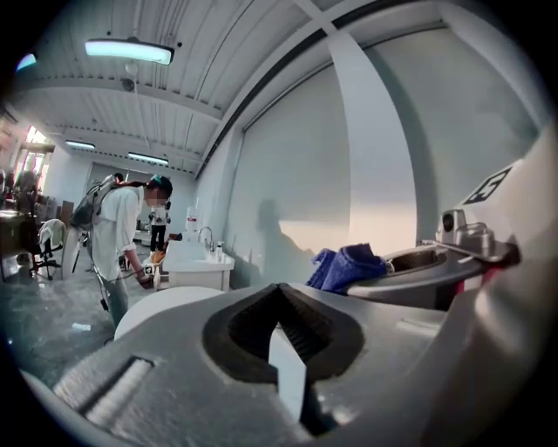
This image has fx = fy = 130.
Input: What's the camera's distance to the cloth at pixel [349, 265]?
[1] 0.02 meters
[2] 0.05 meters
[3] 0.09 meters
[4] 0.03 meters
Output: [3]
Input: What's the camera's distance to the spot at [223, 218]?
[1] 2.67 meters
[2] 1.03 meters
[3] 1.66 meters
Output: [3]
Input: What's the camera's distance to the spot at [200, 147]?
[1] 4.27 meters
[2] 1.85 meters
[3] 2.81 meters
[4] 6.48 meters
Output: [3]
Input: What's the camera's distance to the spot at [185, 178]?
[1] 3.62 meters
[2] 7.18 meters
[3] 1.82 meters
Output: [1]
Input: What's the camera's distance to the spot at [375, 291]?
[1] 0.02 meters
[2] 0.01 meters
[3] 0.08 meters
[4] 0.03 meters
Output: [3]
Input: What's the camera's distance to the spot at [284, 138]?
[1] 0.95 meters
[2] 1.92 meters
Output: [1]
